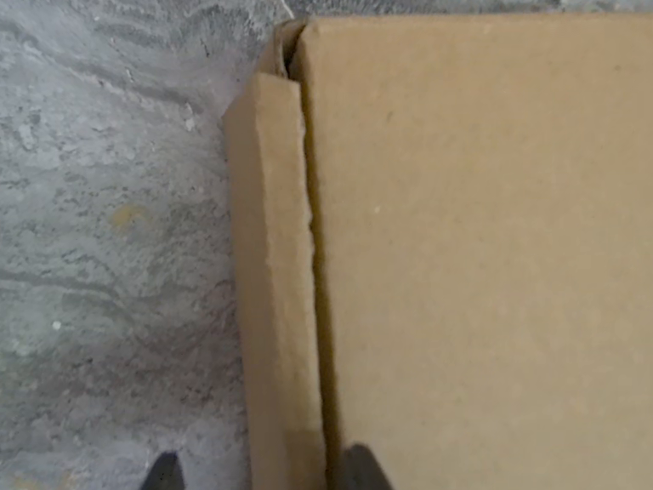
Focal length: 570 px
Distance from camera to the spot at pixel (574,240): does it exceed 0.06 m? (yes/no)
Yes
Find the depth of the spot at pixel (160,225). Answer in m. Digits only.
0.143
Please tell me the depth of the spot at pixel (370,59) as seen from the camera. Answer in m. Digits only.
0.117
